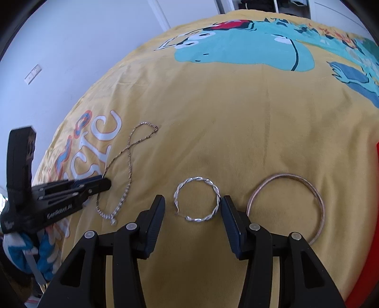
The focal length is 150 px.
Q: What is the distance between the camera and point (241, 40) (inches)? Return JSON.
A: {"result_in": 9.5}
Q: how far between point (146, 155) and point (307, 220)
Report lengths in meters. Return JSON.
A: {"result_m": 0.171}
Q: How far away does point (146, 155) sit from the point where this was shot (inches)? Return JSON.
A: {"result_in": 6.3}
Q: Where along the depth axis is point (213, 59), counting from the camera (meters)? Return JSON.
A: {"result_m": 0.216}
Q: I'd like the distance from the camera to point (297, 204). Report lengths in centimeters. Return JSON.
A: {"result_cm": 9.0}
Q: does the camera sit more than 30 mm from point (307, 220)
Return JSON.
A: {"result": true}
